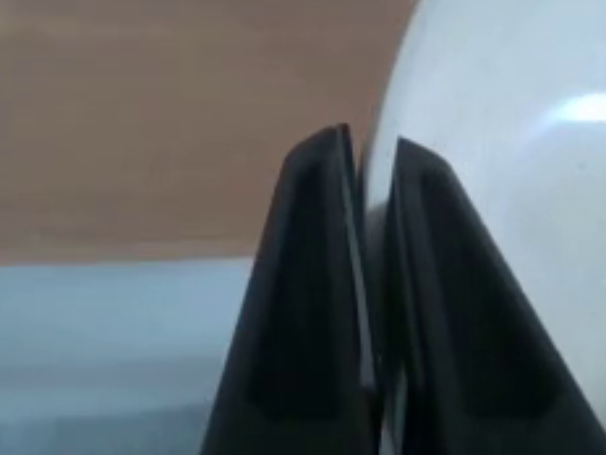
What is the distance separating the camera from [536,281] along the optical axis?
0.155 meters

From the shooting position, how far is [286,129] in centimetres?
19.0

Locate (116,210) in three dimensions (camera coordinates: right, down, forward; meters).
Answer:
(-0.038, -0.004, 0.174)

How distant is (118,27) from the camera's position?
0.189m

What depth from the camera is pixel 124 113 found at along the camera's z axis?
0.182 m

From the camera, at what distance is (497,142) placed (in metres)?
0.149

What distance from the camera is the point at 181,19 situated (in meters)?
0.193

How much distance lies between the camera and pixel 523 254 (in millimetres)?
154

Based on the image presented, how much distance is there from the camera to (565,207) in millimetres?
156

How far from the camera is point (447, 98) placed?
136 mm
